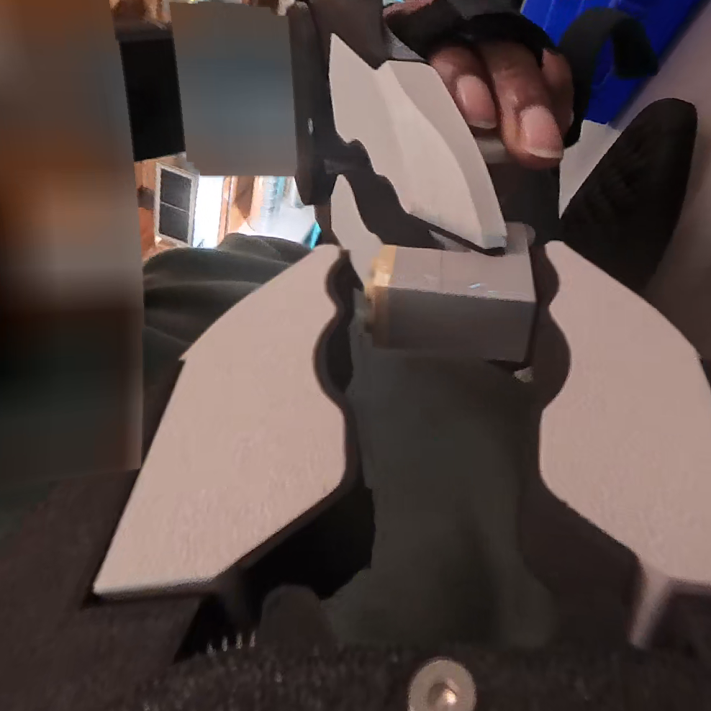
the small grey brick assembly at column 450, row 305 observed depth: 11.4 centimetres.
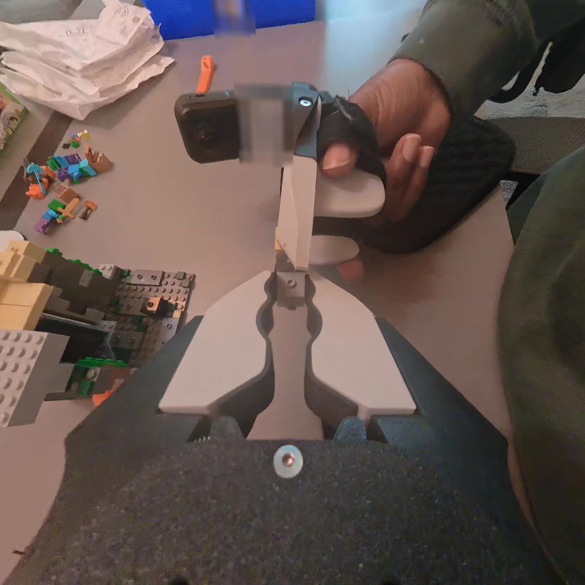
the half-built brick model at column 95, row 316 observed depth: 23.4 centimetres.
